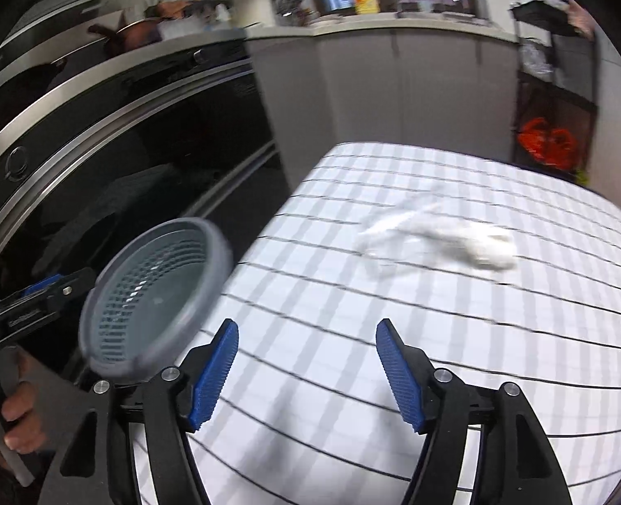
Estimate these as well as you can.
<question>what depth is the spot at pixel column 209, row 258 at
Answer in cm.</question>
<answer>27.4</answer>
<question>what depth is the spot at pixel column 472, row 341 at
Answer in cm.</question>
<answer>17.0</answer>
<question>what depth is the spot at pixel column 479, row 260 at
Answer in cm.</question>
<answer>21.0</answer>
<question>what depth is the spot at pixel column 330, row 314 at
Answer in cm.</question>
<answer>22.2</answer>
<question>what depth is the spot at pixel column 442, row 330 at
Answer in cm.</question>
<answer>18.6</answer>
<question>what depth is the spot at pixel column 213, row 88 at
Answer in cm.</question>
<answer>51.6</answer>
